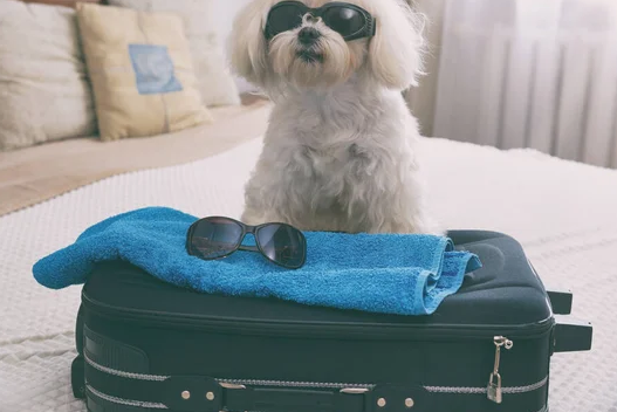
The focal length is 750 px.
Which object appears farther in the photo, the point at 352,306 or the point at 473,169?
the point at 473,169

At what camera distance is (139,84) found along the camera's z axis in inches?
85.1

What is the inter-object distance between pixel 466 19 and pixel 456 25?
0.05 metres

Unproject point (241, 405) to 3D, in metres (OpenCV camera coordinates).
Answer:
(-0.07, 0.21, 0.80)

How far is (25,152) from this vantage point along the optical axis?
75.2 inches

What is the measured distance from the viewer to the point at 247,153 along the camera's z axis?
198 centimetres

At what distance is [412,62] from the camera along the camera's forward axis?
1.15 meters

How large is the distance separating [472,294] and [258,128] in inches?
58.9

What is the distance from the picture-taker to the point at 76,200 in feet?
5.17

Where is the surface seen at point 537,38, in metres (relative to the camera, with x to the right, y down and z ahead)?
(0.86, -0.63, 2.82)

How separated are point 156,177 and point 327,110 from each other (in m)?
0.65

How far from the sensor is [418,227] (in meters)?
1.23

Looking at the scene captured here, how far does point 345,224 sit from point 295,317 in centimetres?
49

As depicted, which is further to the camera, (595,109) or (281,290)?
(595,109)

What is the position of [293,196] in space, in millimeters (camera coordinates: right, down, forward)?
(-25, -16, 1226)

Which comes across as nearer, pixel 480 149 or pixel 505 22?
pixel 480 149

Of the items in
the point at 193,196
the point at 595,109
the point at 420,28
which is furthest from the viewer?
the point at 595,109

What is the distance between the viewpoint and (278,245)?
0.94m

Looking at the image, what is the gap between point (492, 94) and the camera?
9.74ft

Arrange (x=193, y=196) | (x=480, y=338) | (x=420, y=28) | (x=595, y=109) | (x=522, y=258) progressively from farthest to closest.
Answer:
(x=595, y=109) → (x=193, y=196) → (x=420, y=28) → (x=522, y=258) → (x=480, y=338)

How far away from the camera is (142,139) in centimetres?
212

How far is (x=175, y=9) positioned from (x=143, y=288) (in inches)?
71.1

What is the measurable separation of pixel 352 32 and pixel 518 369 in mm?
551
